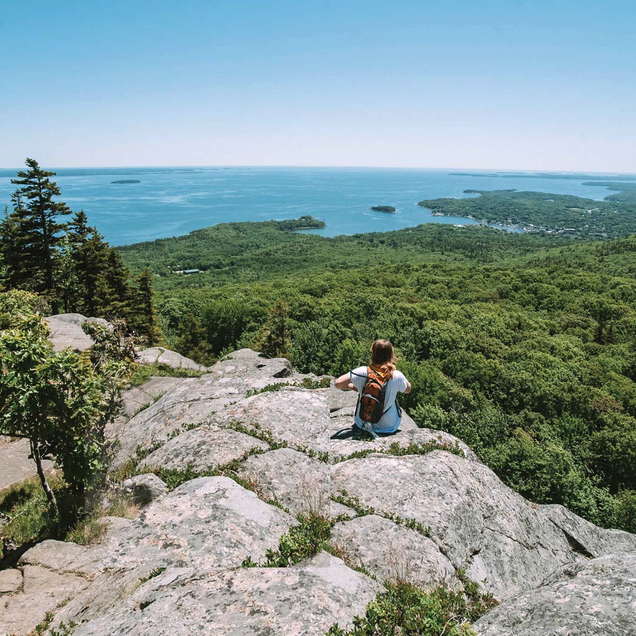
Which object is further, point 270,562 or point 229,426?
point 229,426

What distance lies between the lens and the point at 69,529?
5.73m

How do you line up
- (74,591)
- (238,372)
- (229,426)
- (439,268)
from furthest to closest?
(439,268)
(238,372)
(229,426)
(74,591)

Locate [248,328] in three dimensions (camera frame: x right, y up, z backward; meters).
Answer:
(-7.49, -1.18, -39.28)

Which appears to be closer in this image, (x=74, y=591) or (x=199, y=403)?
(x=74, y=591)

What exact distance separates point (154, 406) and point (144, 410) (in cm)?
64

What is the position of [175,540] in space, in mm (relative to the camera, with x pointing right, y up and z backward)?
(-2038, -3173, -5180)

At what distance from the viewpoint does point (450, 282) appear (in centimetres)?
5828

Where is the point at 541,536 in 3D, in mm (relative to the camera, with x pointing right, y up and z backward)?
(4900, -4784, -7957)

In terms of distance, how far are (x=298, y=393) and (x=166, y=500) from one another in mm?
4771

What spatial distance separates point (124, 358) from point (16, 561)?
4.45m

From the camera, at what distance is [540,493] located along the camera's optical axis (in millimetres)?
17359

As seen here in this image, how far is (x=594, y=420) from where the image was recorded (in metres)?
23.6

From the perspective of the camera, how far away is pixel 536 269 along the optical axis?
218 feet

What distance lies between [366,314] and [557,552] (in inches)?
1201

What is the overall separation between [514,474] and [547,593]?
16.6m

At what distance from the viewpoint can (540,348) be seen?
104ft

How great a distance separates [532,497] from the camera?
1761cm

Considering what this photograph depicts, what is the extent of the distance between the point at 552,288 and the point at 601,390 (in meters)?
31.7

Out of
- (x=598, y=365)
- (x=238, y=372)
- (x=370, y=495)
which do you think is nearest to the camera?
(x=370, y=495)

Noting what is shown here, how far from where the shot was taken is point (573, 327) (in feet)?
130

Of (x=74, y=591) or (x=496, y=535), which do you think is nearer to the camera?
(x=74, y=591)

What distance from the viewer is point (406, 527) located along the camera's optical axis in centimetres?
612
